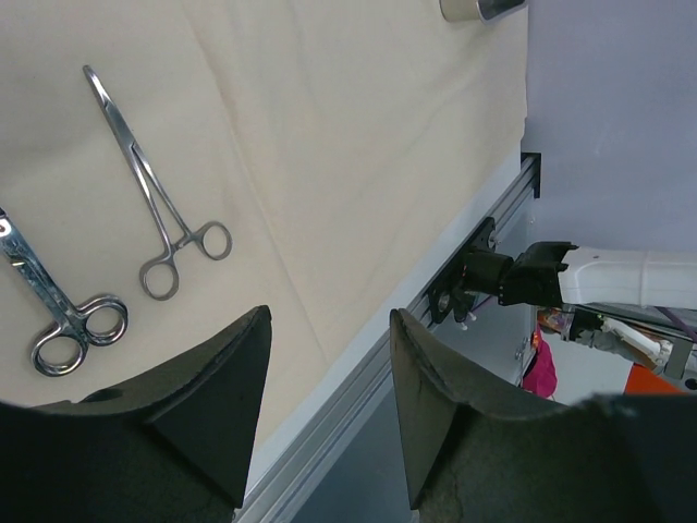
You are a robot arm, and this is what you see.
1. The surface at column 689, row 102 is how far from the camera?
Approximately 610 mm.
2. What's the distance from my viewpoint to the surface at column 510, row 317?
Approximately 886 mm.
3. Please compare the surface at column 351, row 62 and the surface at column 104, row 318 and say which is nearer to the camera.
The surface at column 104, row 318.
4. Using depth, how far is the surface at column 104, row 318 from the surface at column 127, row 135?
Approximately 108 mm.
